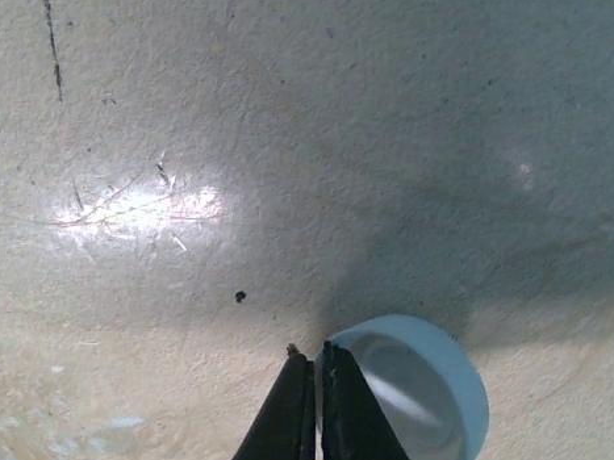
Looking at this photo, what's the depth of the spot at pixel [345, 341] (cm)? Answer in a sentence.

The camera depth at the spot at pixel [345, 341] is 10.1 cm.

How far is the spot at pixel [481, 179] from where the picture was taken (cm)? Answer in a sentence.

The camera sees the spot at pixel [481, 179] at a depth of 8.4 cm.

Depth estimate for the white cap at [417, 410], please. Answer in cm. Answer in a sentence.

As far as I can tell, the white cap at [417, 410] is 10.2 cm from the camera.

